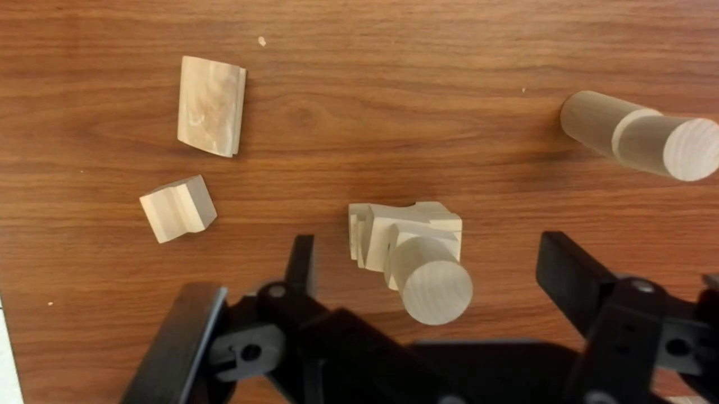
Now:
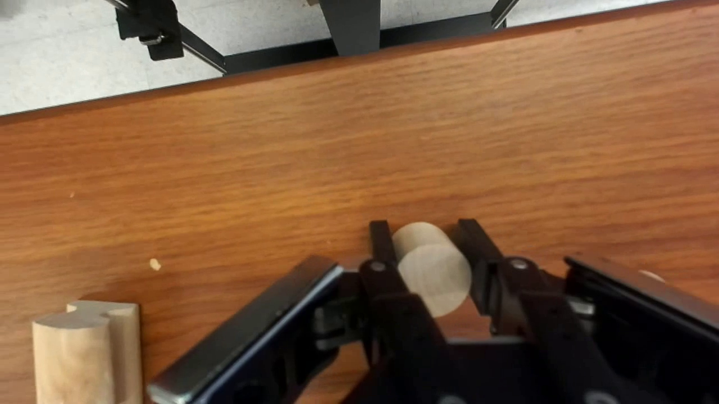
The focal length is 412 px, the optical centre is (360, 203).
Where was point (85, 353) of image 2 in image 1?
[225, 83]
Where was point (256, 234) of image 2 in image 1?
[341, 28]
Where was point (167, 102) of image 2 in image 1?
out of view
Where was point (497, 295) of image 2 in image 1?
on the gripper
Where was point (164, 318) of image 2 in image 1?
[264, 84]
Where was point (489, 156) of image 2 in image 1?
out of view
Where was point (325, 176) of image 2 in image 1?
out of view
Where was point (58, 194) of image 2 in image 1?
out of view
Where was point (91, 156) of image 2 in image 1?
out of view
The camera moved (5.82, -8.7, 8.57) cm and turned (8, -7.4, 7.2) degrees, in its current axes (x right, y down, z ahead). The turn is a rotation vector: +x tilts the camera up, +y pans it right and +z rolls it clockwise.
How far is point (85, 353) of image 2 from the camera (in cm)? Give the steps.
Match in image 1: (225, 83)
Lens distortion: small
Corrected for the turn = (225, 83) rotated by (-8, 7.4, -7.2) degrees = (275, 160)
Disparity in y = 160 - 353 = -193 px
Pixels from centre = 160 - 203 = -43 px
Depth = (focal length * move down - pixels from centre * move ahead) / disparity = (412 * (-8.7) - (-43) * 8.57) / (-193) = (-3584.4 - (-368.51)) / (-193) = -3215.89 / (-193) = 16.7 cm
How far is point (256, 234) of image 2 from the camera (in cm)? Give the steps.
Match in image 1: (341, 28)
Lens distortion: small
Corrected for the turn = (341, 28) rotated by (-8, 7.4, -7.2) degrees = (377, 93)
Disparity in y = 93 - 234 = -141 px
Pixels from centre = 93 - 203 = -110 px
Depth = (focal length * move down - pixels from centre * move ahead) / disparity = (412 * (-8.7) - (-110) * 8.57) / (-141) = (-3584.4 - (-942.7)) / (-141) = -2641.7 / (-141) = 18.7 cm
